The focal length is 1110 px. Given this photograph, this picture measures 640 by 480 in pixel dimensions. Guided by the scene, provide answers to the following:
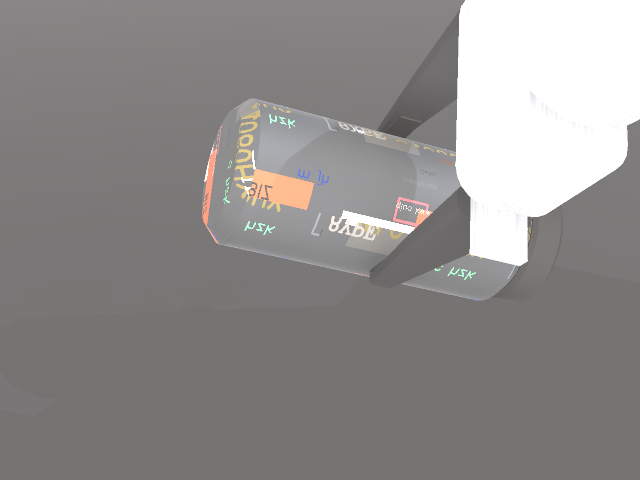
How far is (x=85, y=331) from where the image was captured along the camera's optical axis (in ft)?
1.848

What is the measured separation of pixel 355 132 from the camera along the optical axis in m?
0.455

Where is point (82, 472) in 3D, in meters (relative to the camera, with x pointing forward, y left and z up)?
(0.460, 0.098, -0.096)

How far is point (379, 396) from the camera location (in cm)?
50.7

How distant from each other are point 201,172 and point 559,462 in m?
0.368

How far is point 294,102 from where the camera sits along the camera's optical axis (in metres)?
0.880

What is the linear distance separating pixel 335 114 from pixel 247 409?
39.6cm

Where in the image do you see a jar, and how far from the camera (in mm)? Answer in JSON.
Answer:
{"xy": [348, 200], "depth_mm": 441}

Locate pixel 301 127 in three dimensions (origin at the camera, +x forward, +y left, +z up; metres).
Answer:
(0.442, 0.007, 0.045)

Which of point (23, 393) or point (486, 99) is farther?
point (23, 393)

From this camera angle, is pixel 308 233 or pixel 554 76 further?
pixel 308 233

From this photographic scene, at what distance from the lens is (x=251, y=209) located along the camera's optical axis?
0.432m

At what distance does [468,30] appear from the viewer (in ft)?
1.267

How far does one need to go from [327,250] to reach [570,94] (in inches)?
5.85

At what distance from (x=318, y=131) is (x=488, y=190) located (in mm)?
102

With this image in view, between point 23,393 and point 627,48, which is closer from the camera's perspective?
point 627,48

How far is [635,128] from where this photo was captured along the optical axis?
0.816 meters

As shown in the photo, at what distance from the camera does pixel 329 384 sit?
516 millimetres
